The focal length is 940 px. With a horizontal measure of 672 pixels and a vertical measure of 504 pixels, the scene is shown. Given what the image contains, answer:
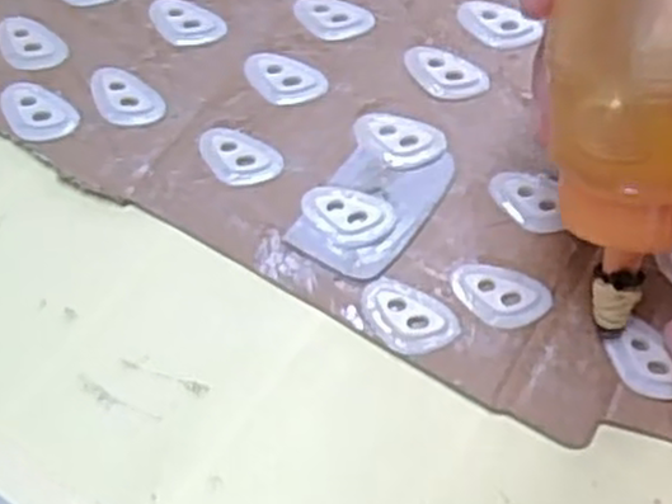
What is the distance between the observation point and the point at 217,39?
0.292 m

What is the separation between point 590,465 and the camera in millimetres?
238

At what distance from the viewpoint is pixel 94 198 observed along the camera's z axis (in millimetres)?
266

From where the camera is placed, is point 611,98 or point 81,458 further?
point 81,458

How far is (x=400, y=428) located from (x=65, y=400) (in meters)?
0.085

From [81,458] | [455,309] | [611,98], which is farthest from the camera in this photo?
[455,309]

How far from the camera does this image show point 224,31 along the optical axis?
0.963 ft

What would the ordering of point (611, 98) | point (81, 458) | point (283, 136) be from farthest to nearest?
1. point (283, 136)
2. point (81, 458)
3. point (611, 98)

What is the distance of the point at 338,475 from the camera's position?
0.232 m

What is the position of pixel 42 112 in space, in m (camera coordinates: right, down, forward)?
(-0.087, -0.041, 0.274)

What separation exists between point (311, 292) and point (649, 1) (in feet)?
0.361

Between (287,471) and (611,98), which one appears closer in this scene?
(611,98)

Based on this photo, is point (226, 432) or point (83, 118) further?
point (83, 118)

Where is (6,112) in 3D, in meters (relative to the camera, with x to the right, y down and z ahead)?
(-0.098, -0.042, 0.276)

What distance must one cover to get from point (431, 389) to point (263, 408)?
43 mm

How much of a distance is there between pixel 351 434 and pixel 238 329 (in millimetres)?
40

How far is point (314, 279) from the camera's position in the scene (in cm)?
25.4

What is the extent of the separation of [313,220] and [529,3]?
8.2cm

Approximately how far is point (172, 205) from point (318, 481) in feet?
0.290

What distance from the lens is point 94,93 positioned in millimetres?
280

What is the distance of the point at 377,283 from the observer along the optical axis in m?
0.253

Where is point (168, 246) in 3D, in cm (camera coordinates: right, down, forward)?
(-4.6, -0.1, 25.9)

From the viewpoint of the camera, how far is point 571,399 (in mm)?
243
